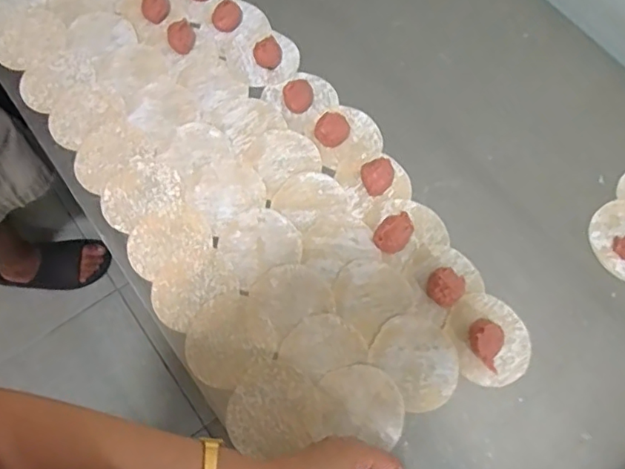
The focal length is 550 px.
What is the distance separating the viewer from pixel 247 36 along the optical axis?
0.651 metres

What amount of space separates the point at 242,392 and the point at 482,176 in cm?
33.7

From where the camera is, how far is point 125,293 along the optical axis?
1.311 m

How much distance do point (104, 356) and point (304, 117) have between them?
37.44 inches

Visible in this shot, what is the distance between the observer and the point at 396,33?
661 mm

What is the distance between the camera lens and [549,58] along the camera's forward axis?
672mm

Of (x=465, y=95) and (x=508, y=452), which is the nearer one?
(x=508, y=452)

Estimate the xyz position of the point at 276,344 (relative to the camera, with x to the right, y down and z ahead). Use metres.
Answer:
(-0.034, 0.104, 0.517)

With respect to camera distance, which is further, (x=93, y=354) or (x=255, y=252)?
(x=93, y=354)

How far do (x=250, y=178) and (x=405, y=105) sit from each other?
19.7cm

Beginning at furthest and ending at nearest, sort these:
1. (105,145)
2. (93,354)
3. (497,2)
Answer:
(93,354), (497,2), (105,145)

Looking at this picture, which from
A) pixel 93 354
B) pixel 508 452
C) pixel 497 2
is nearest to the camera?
pixel 508 452

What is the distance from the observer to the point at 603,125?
0.651 m

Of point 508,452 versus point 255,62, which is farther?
point 255,62

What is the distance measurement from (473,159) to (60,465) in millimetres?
488

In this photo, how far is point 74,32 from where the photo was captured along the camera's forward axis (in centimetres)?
63.8

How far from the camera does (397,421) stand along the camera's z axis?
50.0 centimetres

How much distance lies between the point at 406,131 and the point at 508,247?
6.49 inches

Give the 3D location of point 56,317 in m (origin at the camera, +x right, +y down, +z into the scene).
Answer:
(-0.626, 0.204, 1.302)

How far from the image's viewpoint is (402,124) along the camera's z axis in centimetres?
62.1

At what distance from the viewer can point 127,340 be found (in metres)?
1.306

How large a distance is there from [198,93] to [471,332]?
384 millimetres

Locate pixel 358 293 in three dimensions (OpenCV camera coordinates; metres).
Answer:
(0.045, 0.058, 0.542)
